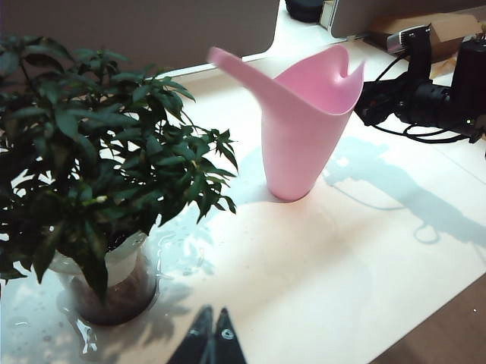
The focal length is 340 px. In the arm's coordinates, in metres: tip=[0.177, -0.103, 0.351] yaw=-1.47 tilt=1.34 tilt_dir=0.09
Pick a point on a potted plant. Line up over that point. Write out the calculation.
Potted plant: at (99, 198)
Going straight down, the gripper lands: below the picture
Error right in the picture: about -0.064 m
Error up in the picture: about 0.076 m
Picture right, in the arm's axes = (cos(yaw), sin(yaw)) = (cos(-1.47), sin(-1.47)) = (0.101, -0.995)
Picture up, in the arm's axes = (-sin(yaw), cos(yaw)) = (0.995, 0.101)
Move = error right * picture right + error up * picture up = -0.064 * (0.101, -0.995) + 0.076 * (0.995, 0.101) = (0.069, 0.071) m
Goal = tip + move = (0.177, -0.103) + (0.069, 0.071) = (0.246, -0.032) m
Distance to move = sqrt(0.069^2 + 0.071^2) = 0.099 m
Lined up before moving (within 0.02 m)? 0.099 >= 0.02, so no
